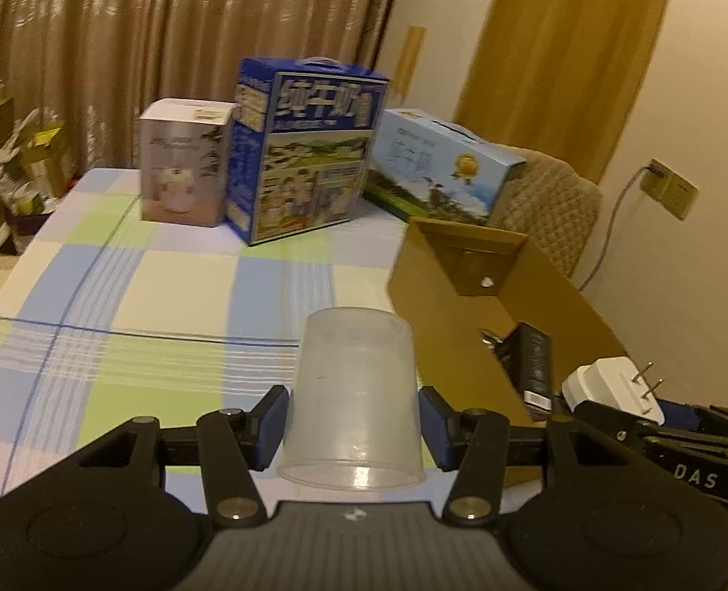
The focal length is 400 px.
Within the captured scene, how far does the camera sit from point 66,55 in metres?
1.043

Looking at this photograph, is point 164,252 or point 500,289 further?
point 500,289

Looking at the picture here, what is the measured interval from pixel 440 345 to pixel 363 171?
38.1 cm

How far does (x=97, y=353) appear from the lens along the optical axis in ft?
1.236

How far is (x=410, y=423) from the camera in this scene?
12.8 cm

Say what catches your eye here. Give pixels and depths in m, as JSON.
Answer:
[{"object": "white humidifier carton", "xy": [185, 166], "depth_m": 0.540}, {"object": "tall blue milk carton", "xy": [307, 153], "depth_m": 0.567}, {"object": "translucent plastic cup", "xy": [352, 402], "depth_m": 0.126}, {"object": "pale blue gift carton", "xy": [440, 166], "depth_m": 0.704}]

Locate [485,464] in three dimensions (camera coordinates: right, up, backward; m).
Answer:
(0.025, -0.035, -0.075)

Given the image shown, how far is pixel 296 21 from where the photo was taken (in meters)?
1.232

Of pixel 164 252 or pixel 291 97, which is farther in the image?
pixel 164 252

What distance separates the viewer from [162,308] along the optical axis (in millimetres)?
459

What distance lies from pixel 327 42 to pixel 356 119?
1.014m

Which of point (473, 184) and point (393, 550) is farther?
point (473, 184)

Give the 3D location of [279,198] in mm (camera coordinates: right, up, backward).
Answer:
(-128, 149, -584)

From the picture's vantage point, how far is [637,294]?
0.842 meters

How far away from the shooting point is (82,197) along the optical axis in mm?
588

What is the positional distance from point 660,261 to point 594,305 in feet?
0.829

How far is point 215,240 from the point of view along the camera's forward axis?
0.593m

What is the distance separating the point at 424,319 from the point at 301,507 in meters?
0.424
